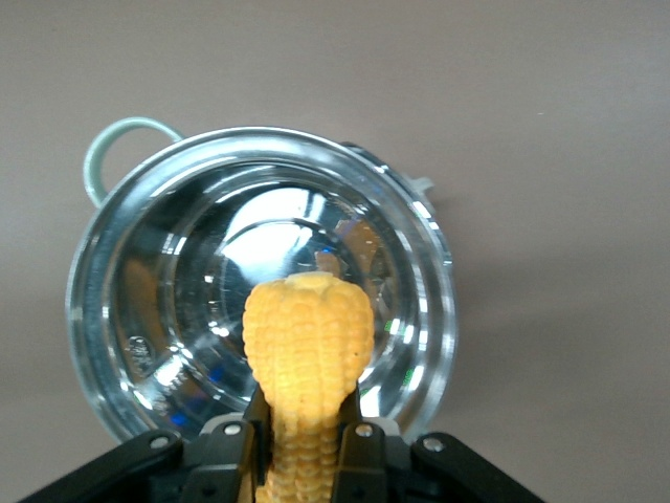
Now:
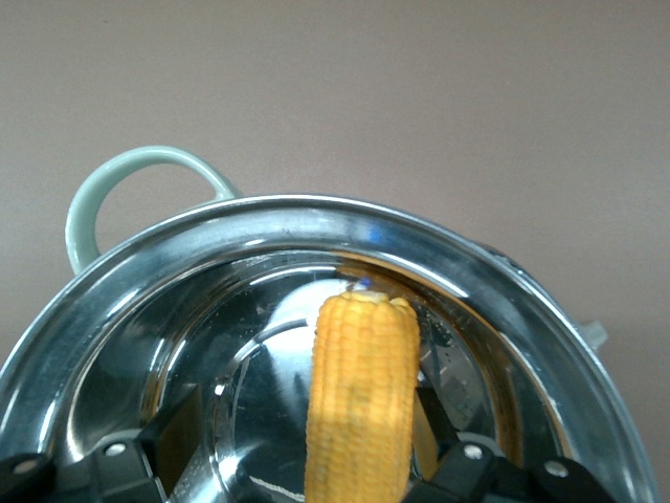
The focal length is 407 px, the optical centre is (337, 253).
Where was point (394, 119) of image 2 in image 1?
[296, 70]
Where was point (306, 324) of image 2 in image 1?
[258, 227]
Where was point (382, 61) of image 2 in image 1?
[279, 25]
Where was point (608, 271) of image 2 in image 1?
[467, 153]
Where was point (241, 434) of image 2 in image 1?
[229, 308]
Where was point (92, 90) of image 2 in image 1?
[59, 88]
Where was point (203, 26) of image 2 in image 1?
[135, 21]
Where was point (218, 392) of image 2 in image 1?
[208, 280]
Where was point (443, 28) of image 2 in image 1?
out of view
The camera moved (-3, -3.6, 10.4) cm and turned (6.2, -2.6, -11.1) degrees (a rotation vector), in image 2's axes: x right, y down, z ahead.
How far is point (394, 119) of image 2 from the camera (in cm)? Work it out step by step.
In image 1: (296, 70)
Lens distortion: small
With the camera's turn undone = (296, 70) rotated by (-6.2, 2.6, 11.1) degrees = (346, 118)
Parallax in x = 346 - 394 = -48 px
Pixels from centre = 346 - 337 = 9 px
Depth = (focal length * move right - pixels from centre * move ahead) / parallax = (407 * (-3) - 9 * 10.4) / (-48) = (-1221 - 93.6) / (-48) = -1314.6 / (-48) = 27.4 cm
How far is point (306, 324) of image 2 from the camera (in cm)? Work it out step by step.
In image 1: (258, 227)
Lens distortion: small
With the camera's turn undone = (258, 227) rotated by (-6.2, 2.6, 11.1) degrees = (279, 258)
Parallax in y = 258 - 324 = -66 px
Pixels from centre = 258 - 253 = 5 px
Depth = (focal length * move down - pixels from centre * move ahead) / parallax = (407 * (-3.6) - 5 * 10.4) / (-66) = (-1465.2 - 52) / (-66) = -1517.2 / (-66) = 23.0 cm
